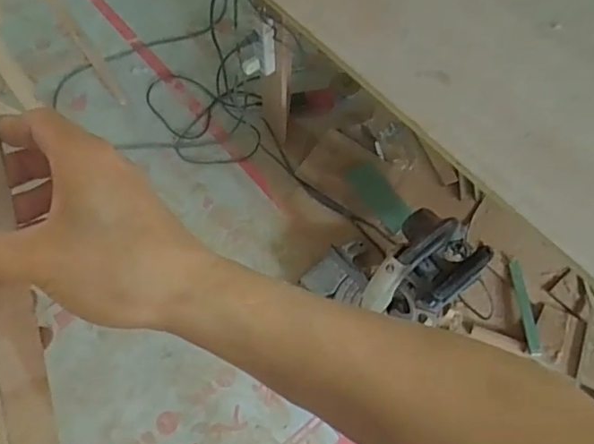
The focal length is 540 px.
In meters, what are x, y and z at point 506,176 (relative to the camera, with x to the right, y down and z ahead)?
(0.330, -0.071, 0.837)

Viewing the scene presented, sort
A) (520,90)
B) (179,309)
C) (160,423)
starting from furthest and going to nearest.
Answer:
(160,423) > (520,90) > (179,309)

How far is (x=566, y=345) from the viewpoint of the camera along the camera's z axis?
1286mm

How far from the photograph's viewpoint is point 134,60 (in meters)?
1.844

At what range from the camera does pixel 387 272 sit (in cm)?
106.0

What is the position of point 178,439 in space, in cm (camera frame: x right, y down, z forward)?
(-28.3, 52.1, 129.9)

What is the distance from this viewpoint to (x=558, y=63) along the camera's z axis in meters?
0.805

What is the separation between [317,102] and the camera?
166.2 cm

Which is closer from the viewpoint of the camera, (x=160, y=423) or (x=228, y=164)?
(x=160, y=423)

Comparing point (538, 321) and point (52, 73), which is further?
point (52, 73)

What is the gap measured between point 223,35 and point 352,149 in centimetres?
60.6

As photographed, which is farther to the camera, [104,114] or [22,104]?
[104,114]

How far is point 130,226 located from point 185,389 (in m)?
1.192

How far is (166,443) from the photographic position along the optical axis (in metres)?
1.295

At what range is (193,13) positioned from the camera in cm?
195.7

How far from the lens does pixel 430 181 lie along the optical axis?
1562 mm

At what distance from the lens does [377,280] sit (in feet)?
3.528

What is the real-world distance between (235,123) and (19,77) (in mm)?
779

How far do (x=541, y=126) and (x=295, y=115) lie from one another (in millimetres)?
1018

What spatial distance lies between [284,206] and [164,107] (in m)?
0.539

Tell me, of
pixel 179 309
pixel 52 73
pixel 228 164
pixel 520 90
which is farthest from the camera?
pixel 52 73

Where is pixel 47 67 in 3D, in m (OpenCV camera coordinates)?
(-0.842, -0.523, 1.824)

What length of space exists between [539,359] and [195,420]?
84.5 cm
